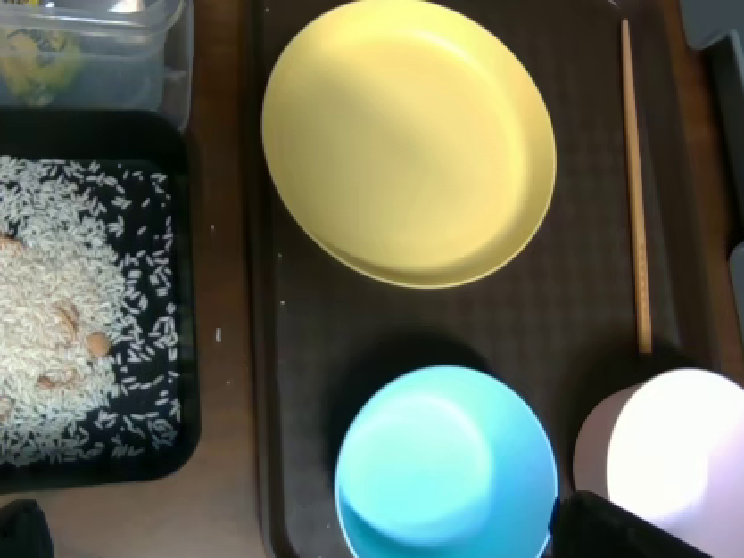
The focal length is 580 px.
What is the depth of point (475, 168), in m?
0.367
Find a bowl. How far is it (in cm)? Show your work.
Pixel: (445, 464)
Edge pixels: (336, 488), (557, 488)
Span in pixels = 557 - 336 = 221 px
Actual span ≈ 11.5 cm
Depth = focal length · actual span / span in pixels = 580 · 11.5 / 221 = 30.2 cm
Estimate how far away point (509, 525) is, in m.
0.310
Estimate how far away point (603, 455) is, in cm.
31.0
